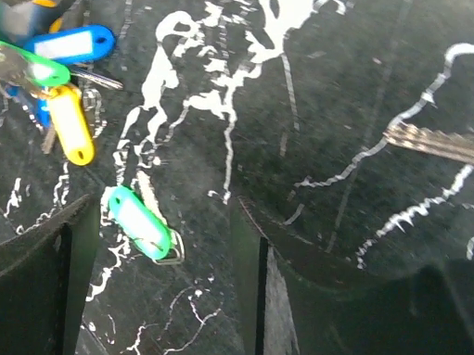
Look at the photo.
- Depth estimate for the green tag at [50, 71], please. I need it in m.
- About 0.217 metres
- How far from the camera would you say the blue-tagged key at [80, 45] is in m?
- About 0.208 metres
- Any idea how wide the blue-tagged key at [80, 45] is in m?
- About 0.017 metres
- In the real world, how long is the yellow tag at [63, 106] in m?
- About 0.048 metres
